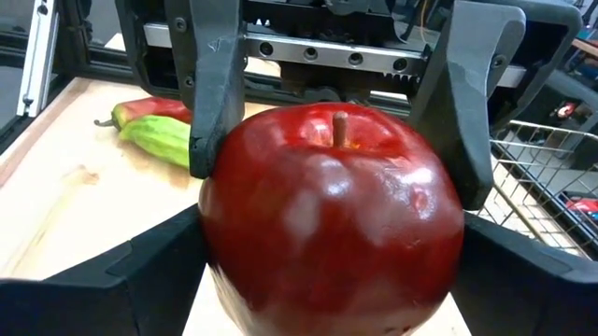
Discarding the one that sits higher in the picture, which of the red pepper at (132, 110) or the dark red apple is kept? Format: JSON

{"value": "the dark red apple"}

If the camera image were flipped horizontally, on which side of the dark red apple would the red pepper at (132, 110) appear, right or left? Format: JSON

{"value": "right"}

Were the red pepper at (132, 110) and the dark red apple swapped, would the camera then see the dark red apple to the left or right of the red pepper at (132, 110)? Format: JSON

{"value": "left"}

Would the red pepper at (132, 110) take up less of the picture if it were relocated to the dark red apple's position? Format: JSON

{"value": "no"}

